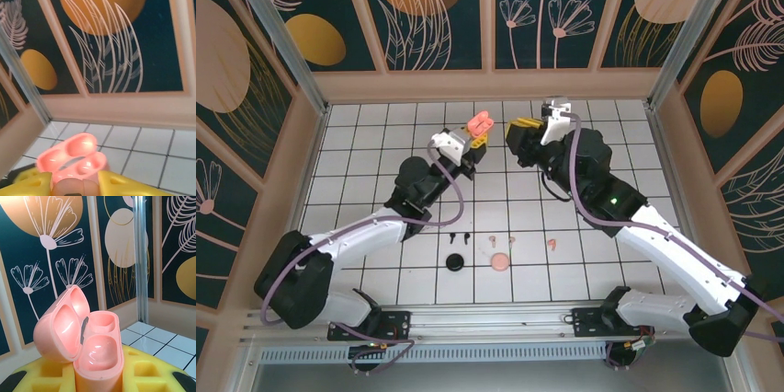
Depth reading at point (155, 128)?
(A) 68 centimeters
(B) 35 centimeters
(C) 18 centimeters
(A) 68 centimeters
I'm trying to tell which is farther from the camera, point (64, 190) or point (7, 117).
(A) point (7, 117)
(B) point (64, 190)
(A) point (7, 117)
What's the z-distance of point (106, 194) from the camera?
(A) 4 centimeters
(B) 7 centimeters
(B) 7 centimeters
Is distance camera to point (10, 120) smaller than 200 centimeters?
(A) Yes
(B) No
(A) Yes
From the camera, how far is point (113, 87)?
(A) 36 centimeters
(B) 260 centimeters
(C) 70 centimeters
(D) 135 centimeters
(C) 70 centimeters
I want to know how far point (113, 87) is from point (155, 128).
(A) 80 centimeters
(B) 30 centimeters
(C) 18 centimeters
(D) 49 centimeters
(C) 18 centimeters
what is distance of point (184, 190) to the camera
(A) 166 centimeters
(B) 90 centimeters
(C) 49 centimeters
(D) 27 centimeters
(C) 49 centimeters
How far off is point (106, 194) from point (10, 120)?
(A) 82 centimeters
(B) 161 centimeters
(A) 82 centimeters
